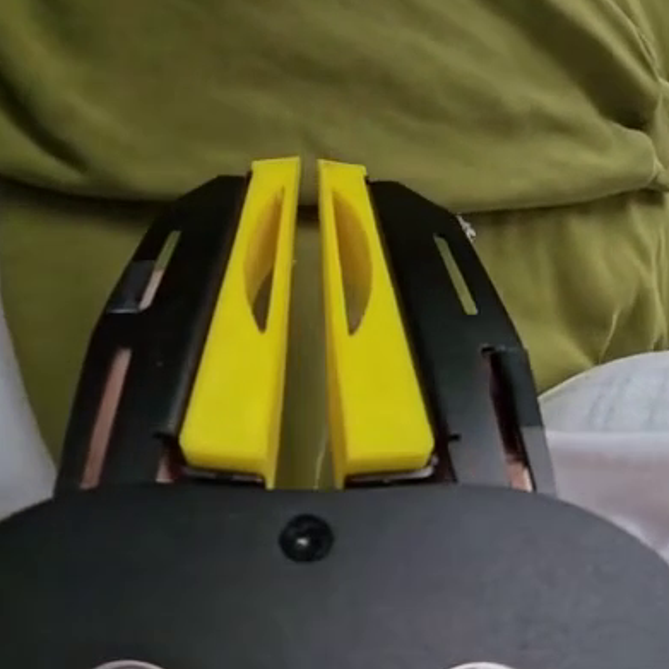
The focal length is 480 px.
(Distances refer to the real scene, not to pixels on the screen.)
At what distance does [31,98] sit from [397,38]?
0.172 m

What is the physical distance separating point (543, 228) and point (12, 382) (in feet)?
0.975

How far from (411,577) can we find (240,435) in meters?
0.031

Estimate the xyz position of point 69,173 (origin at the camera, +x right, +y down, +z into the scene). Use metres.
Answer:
(-0.094, -0.051, 0.146)

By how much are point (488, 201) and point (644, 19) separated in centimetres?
23.7

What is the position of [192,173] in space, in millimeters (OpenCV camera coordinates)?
(-56, -60, 174)

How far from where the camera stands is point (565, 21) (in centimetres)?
24.3

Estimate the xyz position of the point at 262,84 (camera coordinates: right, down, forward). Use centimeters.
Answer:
(-3.1, -10.4, 18.2)

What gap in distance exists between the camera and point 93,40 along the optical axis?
137mm

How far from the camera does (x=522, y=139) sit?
0.258 meters

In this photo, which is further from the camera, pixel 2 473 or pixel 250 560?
pixel 2 473

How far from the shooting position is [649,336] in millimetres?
353

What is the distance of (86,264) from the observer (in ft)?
0.543

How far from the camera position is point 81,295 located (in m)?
0.167

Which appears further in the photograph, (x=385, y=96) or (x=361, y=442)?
(x=385, y=96)

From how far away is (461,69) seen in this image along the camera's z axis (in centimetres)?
22.6

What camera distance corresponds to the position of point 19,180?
14.6 centimetres

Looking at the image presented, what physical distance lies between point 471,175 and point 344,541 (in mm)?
232

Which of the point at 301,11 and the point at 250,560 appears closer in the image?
the point at 250,560

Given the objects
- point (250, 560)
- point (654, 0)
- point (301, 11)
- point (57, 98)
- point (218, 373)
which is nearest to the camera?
point (250, 560)

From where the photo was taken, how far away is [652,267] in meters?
0.335

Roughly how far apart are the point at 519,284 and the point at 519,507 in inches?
9.52

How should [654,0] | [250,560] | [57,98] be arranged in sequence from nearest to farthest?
[250,560] < [57,98] < [654,0]
